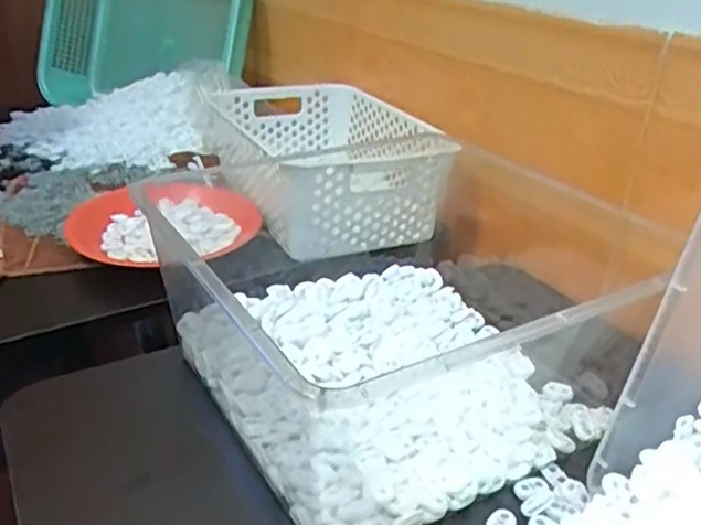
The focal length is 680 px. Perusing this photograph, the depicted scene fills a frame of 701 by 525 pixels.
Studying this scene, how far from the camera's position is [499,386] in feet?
1.629

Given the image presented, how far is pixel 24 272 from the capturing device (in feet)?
2.177

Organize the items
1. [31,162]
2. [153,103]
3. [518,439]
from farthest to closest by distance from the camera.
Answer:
[153,103]
[31,162]
[518,439]

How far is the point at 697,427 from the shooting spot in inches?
16.38

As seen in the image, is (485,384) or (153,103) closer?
(485,384)

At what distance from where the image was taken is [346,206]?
0.690 meters

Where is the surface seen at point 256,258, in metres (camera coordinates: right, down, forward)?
(-0.094, -0.004, 0.684)

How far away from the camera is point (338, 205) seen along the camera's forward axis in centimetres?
68.5

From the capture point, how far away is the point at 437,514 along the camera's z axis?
41.0cm

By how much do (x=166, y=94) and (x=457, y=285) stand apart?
2.219 feet

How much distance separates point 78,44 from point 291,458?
50.85 inches

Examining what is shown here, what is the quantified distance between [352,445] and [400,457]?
0.032m

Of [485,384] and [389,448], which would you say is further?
[485,384]

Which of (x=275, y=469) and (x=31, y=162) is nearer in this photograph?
(x=275, y=469)

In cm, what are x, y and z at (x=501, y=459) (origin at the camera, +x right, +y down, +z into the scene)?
(9.9, 12.9, 44.6)

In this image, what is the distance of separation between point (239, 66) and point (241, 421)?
86.4 cm

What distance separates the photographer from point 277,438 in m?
0.445

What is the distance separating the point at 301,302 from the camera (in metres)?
0.573

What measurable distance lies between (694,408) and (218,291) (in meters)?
0.361

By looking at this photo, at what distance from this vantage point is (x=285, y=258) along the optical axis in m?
0.690

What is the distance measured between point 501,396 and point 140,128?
0.769m

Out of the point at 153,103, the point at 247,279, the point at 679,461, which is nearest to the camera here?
the point at 679,461

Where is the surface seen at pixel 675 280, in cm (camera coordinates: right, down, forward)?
(18.1, 1.0, 38.0)
